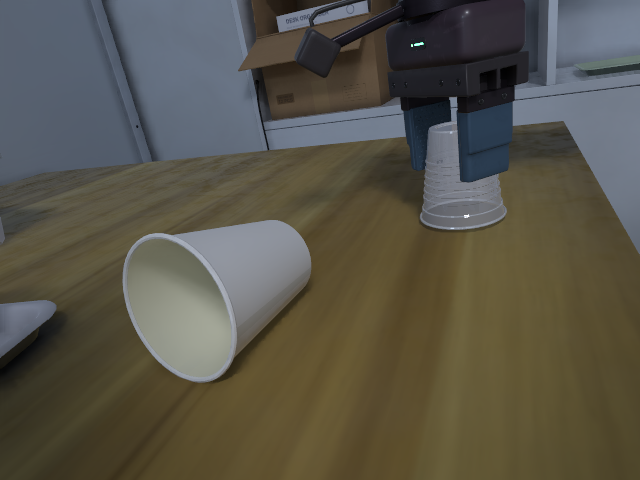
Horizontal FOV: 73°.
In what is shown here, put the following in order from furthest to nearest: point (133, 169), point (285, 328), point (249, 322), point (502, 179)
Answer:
point (133, 169), point (502, 179), point (285, 328), point (249, 322)

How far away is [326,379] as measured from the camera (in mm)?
208

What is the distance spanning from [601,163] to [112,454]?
1.122 metres

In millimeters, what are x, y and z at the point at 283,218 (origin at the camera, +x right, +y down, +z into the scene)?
(-38, -22, 446)

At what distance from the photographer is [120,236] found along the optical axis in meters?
0.485

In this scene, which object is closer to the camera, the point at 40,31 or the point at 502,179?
the point at 502,179

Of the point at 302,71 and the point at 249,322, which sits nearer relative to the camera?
the point at 249,322

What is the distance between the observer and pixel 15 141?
1.080m

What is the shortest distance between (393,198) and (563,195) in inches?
6.01

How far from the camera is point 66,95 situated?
1.204 m

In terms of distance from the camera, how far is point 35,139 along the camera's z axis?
1.125 metres

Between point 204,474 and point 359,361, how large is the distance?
0.086 m

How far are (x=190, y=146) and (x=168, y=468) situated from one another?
1.341 metres

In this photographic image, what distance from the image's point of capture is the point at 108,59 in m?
1.317

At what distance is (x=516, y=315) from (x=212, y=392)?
16.2 cm

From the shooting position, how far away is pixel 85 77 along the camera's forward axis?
125.7cm

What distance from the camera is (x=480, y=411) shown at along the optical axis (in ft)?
0.574

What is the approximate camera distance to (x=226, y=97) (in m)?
1.284

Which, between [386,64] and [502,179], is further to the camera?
[386,64]

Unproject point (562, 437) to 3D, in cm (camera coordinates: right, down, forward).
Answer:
(8.8, 7.2, 15.8)

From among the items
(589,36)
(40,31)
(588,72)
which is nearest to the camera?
(588,72)

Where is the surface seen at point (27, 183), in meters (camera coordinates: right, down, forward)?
(-0.675, -0.130, 0.999)

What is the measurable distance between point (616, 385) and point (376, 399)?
97 mm
